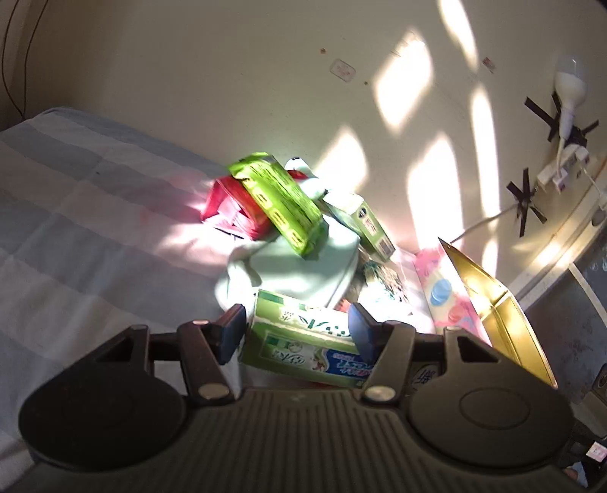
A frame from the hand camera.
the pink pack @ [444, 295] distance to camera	15.5 in
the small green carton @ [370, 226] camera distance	13.8 in
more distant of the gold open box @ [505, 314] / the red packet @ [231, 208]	the gold open box
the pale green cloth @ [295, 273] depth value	10.8 in
